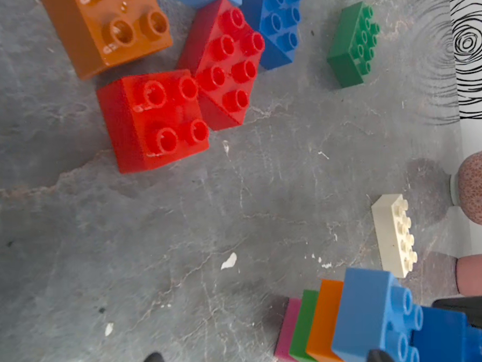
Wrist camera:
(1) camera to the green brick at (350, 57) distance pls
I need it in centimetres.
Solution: 27.7
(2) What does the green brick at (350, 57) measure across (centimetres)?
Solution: 3.6
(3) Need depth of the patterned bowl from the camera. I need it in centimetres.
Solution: 53.0
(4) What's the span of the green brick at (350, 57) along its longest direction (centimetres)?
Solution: 7.0
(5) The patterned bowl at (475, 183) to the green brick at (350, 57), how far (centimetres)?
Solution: 36.8
